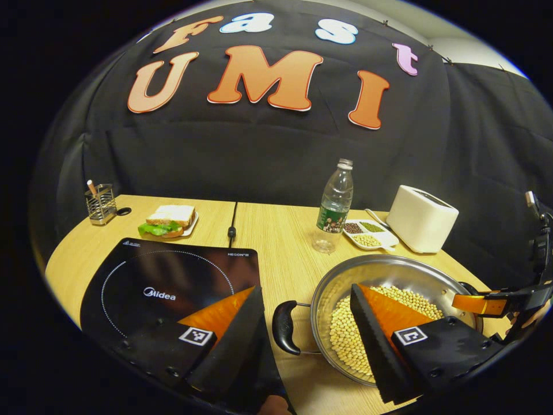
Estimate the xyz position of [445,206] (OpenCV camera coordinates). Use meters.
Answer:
(0.426, -0.006, 0.322)

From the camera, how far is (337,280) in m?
0.214

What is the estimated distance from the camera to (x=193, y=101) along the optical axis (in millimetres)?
458

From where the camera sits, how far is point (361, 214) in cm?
58.9

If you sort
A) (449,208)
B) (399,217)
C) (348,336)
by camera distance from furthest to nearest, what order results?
(399,217)
(449,208)
(348,336)

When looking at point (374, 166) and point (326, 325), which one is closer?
point (326, 325)

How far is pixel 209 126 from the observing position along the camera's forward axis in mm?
508

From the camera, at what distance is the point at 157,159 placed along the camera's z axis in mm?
538

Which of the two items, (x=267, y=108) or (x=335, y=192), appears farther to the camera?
(x=267, y=108)

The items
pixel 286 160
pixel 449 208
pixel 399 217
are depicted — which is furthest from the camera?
pixel 286 160

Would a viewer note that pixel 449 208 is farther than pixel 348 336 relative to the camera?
Yes

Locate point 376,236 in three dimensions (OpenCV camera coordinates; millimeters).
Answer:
(254, 84, 416)

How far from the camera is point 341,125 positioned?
21.24 inches

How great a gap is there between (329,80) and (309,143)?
0.274 m

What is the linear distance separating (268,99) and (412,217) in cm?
57.0

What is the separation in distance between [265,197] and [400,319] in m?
0.598

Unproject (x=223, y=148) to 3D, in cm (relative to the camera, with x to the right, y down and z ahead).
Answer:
(-17.6, -21.3, 54.9)

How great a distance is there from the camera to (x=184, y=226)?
0.368 m

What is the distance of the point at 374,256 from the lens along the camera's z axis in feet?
0.821

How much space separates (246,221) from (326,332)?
363 mm

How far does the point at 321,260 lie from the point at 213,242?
8.90 inches

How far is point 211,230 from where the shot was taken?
40.8 cm

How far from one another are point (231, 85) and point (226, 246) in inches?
21.07
